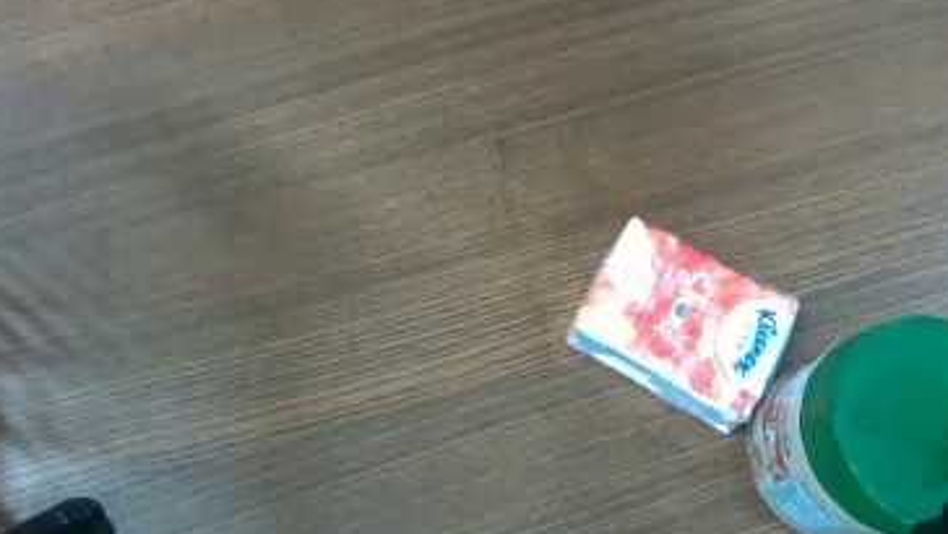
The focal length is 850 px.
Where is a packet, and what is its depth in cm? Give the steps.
Pixel: (678, 321)
Edge pixels: (594, 280), (773, 371)
Apparent size = √((773 - 594)² + (371 - 280)²) = 201 px
Physical size ≈ 7.4 cm
Distance from the camera = focal length · physical size / apparent size = 850 · 7.4 / 201 = 31.3 cm
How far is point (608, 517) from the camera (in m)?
0.31
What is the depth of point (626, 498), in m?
0.32
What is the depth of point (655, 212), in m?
0.36
